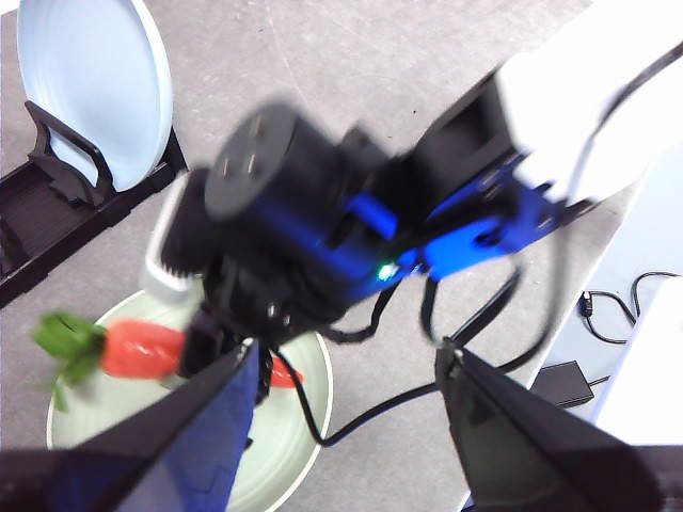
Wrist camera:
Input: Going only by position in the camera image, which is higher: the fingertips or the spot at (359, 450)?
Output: The fingertips.
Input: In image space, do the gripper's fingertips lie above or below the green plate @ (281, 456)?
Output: Above.
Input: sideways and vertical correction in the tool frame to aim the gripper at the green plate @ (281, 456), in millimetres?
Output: Left: 49 millimetres and down: 187 millimetres.
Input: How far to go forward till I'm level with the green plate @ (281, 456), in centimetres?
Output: 16.4 centimetres.
